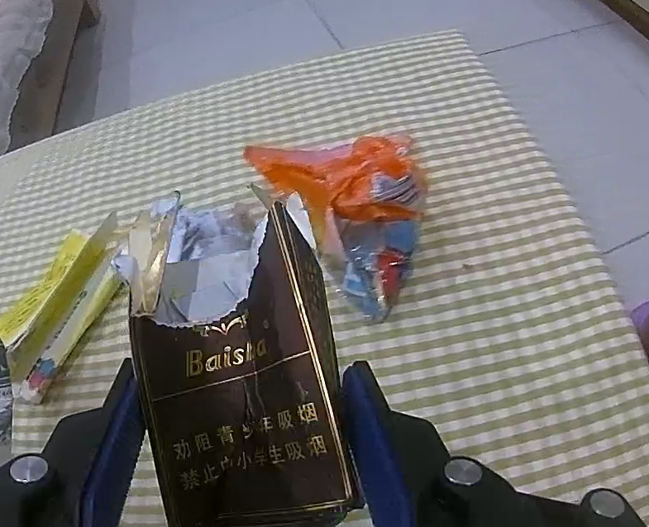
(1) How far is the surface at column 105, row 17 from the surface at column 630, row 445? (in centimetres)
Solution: 213.2 centimetres
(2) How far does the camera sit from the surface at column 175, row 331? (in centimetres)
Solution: 11.6 centimetres
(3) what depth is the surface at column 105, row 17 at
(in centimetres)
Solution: 173.7 centimetres
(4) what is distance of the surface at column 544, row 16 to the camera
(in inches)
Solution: 46.8 inches
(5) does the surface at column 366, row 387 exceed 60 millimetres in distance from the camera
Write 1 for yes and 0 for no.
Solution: 1
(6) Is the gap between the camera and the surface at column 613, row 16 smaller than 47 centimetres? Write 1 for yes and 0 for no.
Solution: 0
